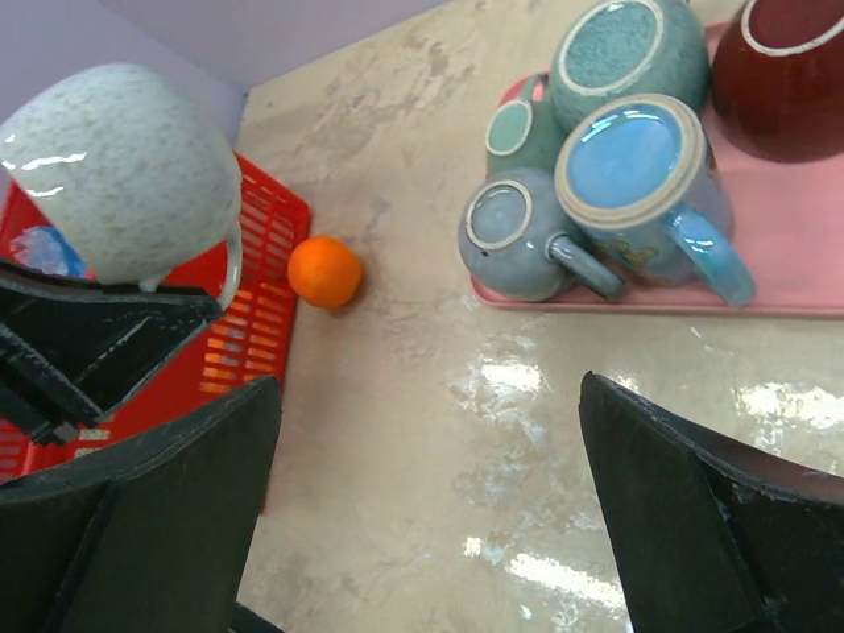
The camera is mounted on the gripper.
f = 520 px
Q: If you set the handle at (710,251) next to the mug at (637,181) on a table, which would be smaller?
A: the handle
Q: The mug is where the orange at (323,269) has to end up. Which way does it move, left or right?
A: right
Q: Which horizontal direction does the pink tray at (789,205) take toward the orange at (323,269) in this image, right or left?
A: left
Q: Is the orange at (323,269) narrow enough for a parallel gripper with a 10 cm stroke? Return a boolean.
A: true
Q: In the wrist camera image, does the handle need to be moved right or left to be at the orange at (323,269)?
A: left
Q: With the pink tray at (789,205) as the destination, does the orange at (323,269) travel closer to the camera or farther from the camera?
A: closer
